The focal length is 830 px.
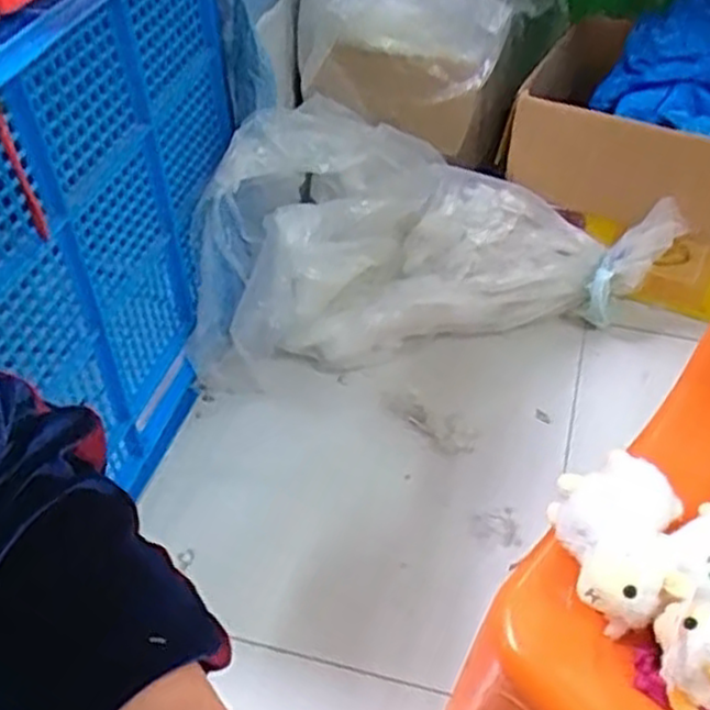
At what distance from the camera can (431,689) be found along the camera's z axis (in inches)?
32.83

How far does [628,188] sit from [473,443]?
0.42 meters

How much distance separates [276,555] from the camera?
98.8 centimetres

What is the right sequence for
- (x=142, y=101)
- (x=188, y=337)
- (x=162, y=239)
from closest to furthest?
(x=142, y=101), (x=162, y=239), (x=188, y=337)

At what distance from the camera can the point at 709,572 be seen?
0.52 m

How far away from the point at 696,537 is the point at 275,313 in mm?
630

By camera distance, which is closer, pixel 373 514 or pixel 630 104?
pixel 373 514

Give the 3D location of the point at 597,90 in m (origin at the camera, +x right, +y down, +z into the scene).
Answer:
(0.357, -0.389, 1.204)

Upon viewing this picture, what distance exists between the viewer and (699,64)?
1144 millimetres

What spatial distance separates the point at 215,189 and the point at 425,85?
1.128 ft

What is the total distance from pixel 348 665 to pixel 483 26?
32.40 inches

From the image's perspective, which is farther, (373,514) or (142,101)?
(373,514)

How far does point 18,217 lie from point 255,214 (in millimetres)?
389

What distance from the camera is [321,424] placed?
1.08m

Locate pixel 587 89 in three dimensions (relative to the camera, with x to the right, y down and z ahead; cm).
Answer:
(34.9, -39.9, 122.9)

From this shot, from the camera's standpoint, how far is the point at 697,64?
1146 millimetres

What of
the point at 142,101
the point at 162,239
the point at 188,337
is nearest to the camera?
the point at 142,101

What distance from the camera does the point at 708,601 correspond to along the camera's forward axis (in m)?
0.51

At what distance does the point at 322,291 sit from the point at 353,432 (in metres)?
0.18

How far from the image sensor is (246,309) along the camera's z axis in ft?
3.33

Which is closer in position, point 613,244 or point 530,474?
point 530,474

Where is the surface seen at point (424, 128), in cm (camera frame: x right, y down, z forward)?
(9.8, -31.9, 116.1)

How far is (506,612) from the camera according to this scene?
0.55 meters
